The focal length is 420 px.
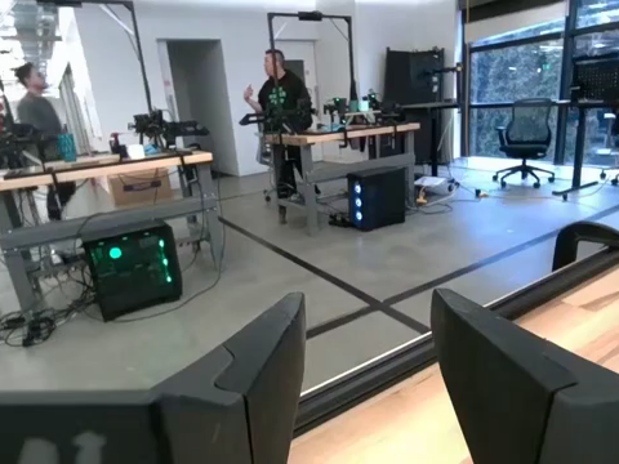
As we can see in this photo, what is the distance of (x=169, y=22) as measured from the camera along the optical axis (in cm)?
479.9

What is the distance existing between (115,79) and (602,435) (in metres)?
4.895

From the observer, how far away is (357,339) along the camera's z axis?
1932 millimetres

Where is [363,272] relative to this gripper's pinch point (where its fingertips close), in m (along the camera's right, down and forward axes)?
(0.331, 0.241, 2.563)

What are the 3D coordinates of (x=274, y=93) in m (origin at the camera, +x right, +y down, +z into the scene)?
(-0.291, -1.153, 3.496)

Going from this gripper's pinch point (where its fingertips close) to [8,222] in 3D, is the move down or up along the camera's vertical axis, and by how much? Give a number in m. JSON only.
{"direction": "up", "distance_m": 0.071}

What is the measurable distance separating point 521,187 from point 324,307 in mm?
3177

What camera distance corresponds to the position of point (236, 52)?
5183mm

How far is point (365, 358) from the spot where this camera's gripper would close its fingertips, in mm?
1769

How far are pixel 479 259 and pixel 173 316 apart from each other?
6.304ft

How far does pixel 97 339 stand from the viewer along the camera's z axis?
2.146 metres

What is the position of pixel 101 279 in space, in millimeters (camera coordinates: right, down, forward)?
(-1117, 254, 2283)

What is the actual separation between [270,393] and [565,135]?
5.288 metres

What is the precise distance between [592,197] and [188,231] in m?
3.623

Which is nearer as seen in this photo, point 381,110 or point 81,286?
point 81,286

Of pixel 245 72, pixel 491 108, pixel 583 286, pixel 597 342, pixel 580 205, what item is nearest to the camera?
pixel 597 342

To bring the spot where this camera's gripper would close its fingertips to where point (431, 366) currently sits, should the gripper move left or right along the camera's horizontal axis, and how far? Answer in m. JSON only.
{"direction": "right", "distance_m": 0.103}

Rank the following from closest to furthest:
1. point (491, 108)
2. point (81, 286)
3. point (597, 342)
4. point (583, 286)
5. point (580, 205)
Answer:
point (597, 342) → point (583, 286) → point (81, 286) → point (580, 205) → point (491, 108)

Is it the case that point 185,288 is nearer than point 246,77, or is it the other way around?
point 185,288

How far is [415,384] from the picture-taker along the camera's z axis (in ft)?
1.226

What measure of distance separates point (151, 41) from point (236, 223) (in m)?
2.429

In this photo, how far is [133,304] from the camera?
7.865 ft

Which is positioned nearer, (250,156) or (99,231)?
(99,231)

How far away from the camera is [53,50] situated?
4.347 meters

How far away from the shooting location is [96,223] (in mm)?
2283

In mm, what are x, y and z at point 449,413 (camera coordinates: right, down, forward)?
(115, 149, 336)

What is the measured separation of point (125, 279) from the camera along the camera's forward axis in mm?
2353
